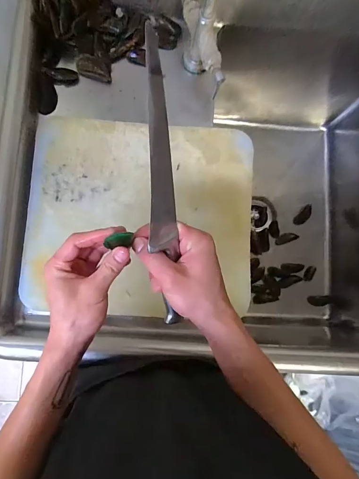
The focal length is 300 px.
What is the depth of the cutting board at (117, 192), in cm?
53.8
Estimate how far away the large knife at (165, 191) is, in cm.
30.8
